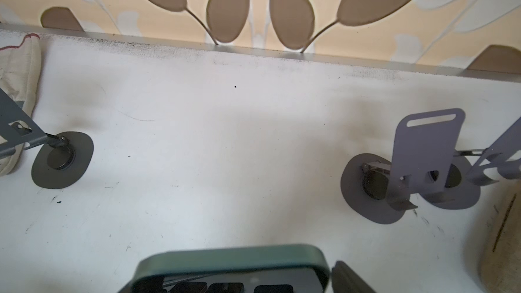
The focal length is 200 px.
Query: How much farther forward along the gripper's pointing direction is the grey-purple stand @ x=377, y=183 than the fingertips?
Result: 6.0 inches.
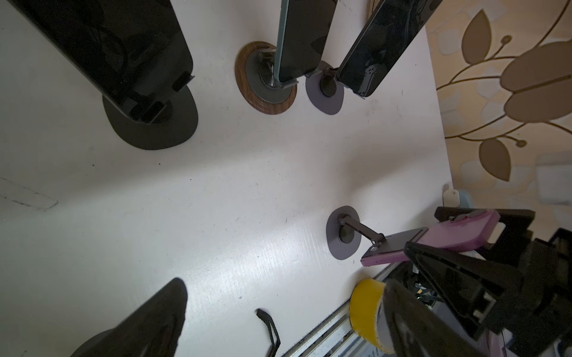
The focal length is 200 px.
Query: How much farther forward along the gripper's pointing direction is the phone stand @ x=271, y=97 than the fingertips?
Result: 8.8 inches.
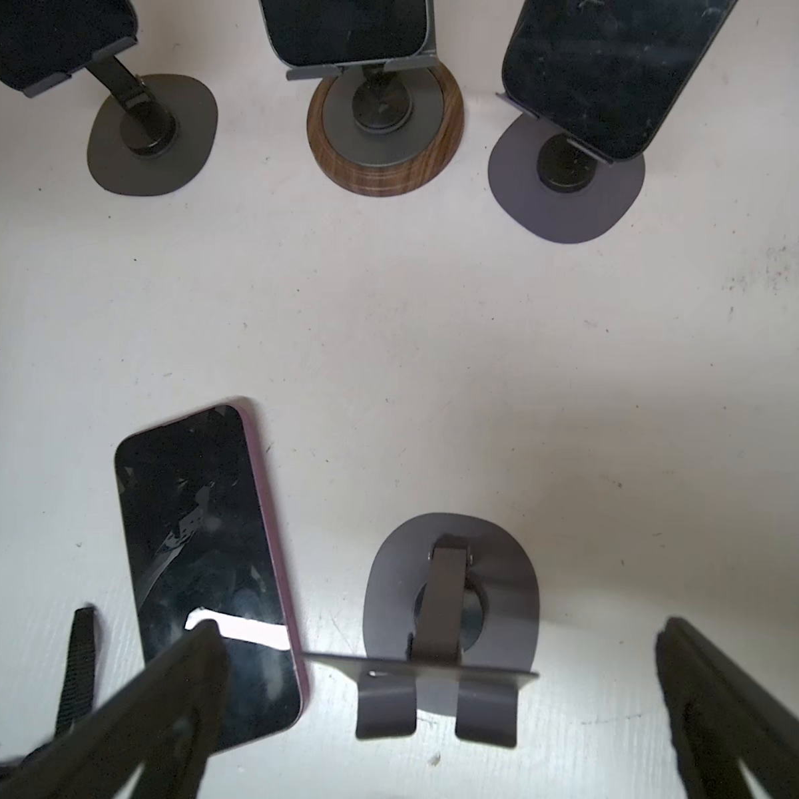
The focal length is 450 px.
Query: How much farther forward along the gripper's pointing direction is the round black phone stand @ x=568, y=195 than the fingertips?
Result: 8.5 inches.
